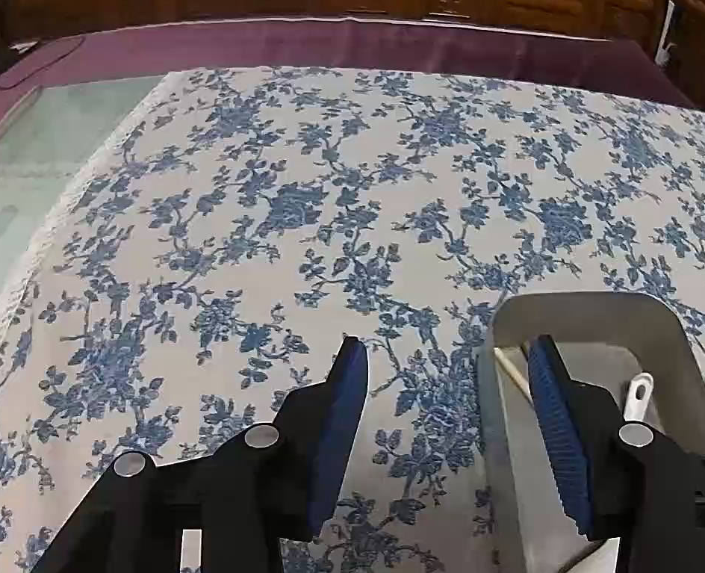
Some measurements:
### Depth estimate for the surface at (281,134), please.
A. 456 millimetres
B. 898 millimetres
A

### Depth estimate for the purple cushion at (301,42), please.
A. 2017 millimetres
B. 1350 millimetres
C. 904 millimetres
C

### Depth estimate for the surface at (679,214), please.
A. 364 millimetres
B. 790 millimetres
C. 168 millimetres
A

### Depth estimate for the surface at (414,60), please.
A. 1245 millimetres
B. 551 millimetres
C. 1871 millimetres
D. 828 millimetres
D

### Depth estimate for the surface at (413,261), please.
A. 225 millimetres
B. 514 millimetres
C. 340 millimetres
C

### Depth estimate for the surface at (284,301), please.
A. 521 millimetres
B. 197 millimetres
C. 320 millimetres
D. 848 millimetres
C

